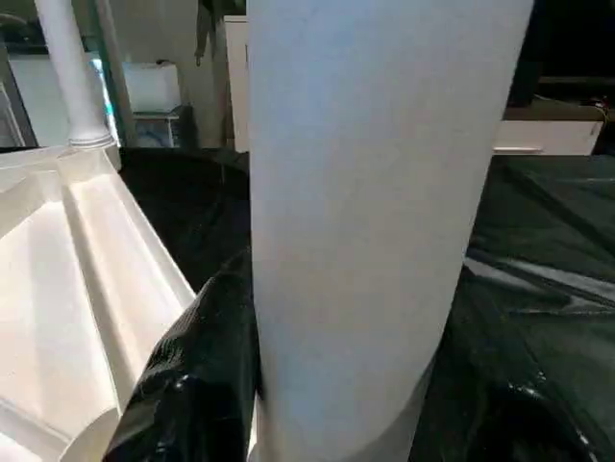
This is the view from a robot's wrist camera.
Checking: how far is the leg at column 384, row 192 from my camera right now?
50 millimetres
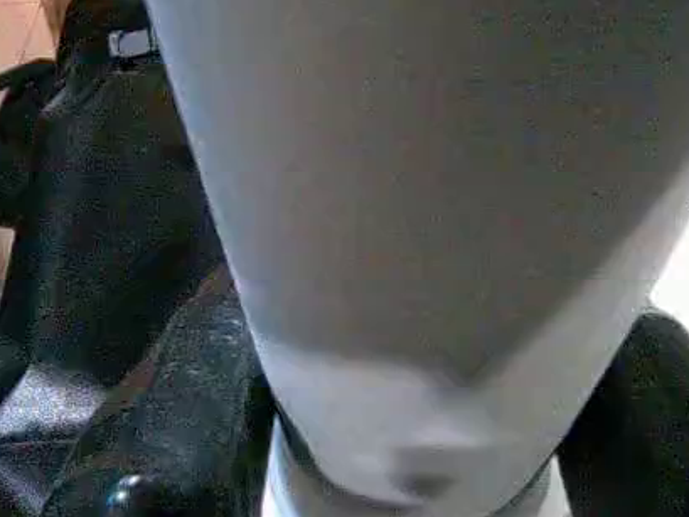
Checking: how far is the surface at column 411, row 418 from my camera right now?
68 millimetres
